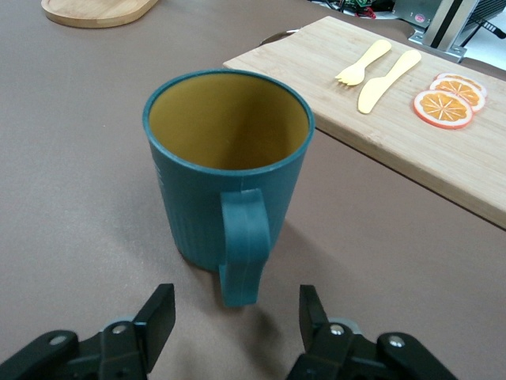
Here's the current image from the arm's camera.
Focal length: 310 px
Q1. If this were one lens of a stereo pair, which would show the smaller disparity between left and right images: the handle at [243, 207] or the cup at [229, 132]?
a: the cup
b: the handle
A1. a

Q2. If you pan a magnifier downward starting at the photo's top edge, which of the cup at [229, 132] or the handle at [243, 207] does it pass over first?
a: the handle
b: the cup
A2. b

